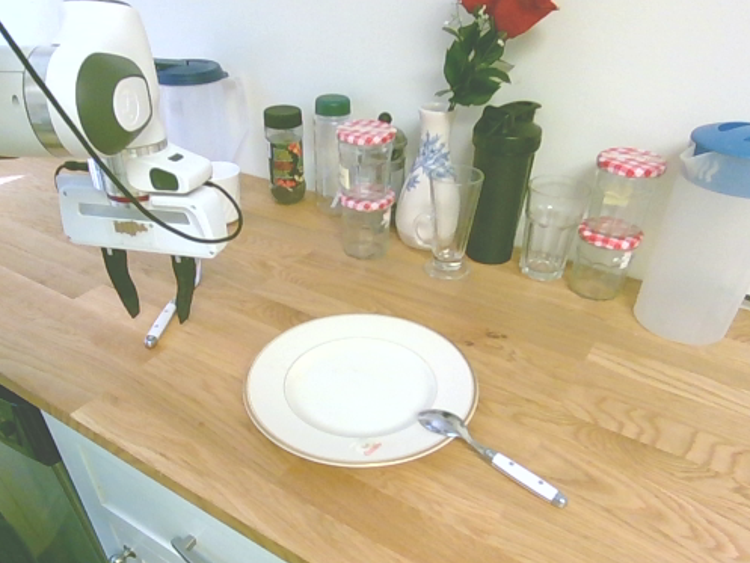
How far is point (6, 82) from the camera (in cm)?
50.0
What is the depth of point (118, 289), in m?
0.747
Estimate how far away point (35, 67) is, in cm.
49.8
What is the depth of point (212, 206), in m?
0.658
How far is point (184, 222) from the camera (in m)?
0.662
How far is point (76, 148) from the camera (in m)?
0.531
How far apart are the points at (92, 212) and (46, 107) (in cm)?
19.6
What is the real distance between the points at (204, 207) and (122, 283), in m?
0.170
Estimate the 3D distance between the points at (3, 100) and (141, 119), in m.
0.112
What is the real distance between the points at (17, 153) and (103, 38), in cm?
13.0
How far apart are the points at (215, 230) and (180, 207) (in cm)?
4.3
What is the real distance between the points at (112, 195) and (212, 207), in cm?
11.0
